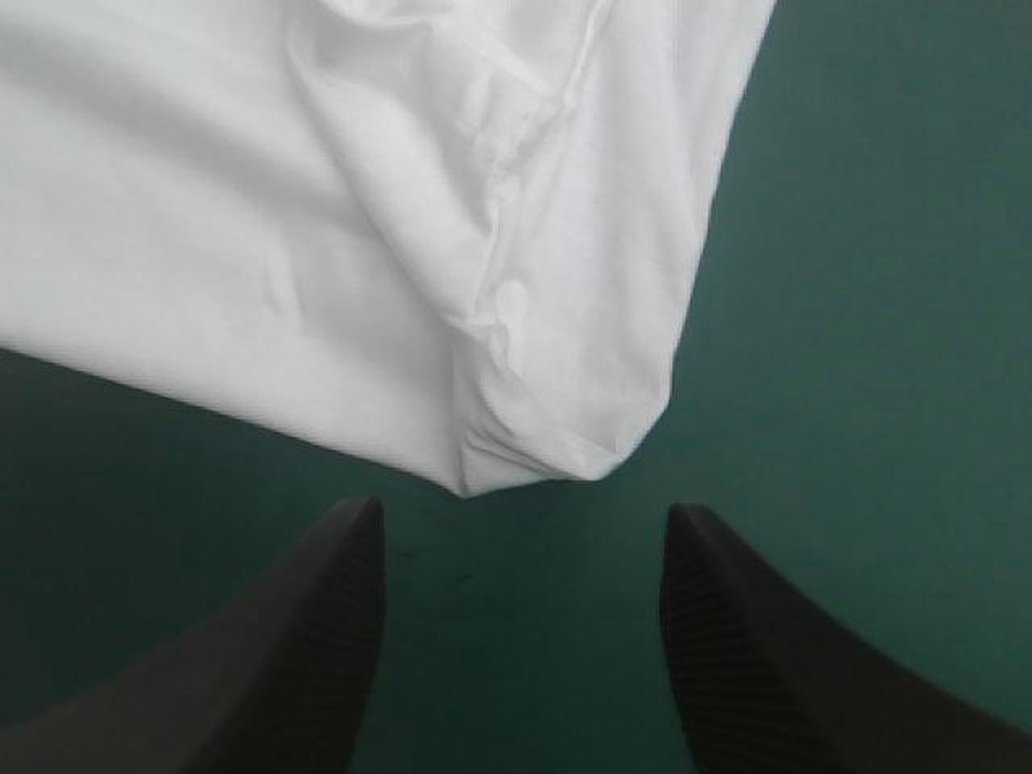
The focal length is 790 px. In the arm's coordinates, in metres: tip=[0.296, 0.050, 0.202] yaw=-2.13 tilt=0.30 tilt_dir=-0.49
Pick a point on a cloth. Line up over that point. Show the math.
Cloth: pixel (395, 233)
Going straight down, the gripper lands at: (524, 442)
Gap right in the image ~ -0.039 m
Gap up in the image ~ 0.058 m
Image right, in the arm's axes = (cos(yaw), sin(yaw)) = (cos(-2.13), sin(-2.13)) = (-0.531, -0.848)
Image up, in the arm's axes = (-sin(yaw), cos(yaw)) = (0.848, -0.531)
Move = gap right * image right + gap up * image up = -0.039 * (-0.531, -0.848) + 0.058 * (0.848, -0.531) = (0.070, 0.002) m
New position = tip + move = (0.296, 0.050) + (0.070, 0.002) = (0.366, 0.052) m
Length of the move = sqrt(0.070**2 + 0.002**2) = 0.070 m
Lined up to begin with (within 0.02 m)? 0.070 >= 0.02, so no
